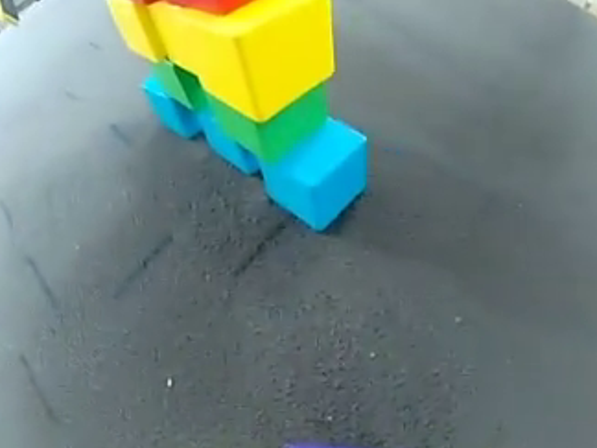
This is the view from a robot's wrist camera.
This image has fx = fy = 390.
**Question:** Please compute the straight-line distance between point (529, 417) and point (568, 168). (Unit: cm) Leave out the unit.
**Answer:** 12.5

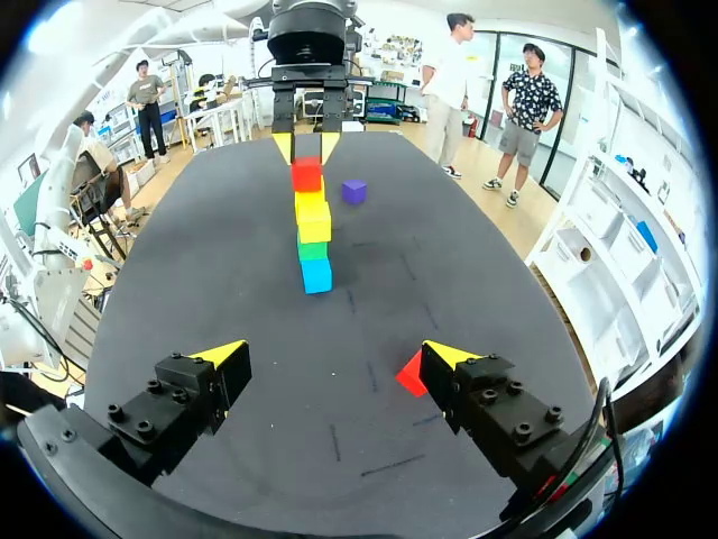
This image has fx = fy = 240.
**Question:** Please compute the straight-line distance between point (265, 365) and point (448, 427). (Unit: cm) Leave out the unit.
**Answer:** 18.4

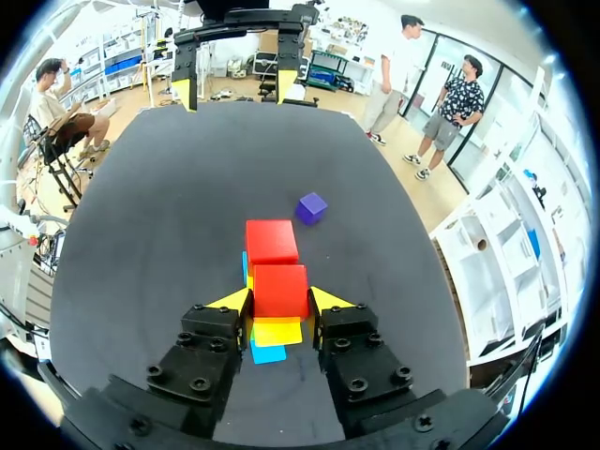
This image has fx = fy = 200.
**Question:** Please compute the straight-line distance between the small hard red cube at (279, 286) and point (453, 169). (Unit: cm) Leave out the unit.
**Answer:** 354.4

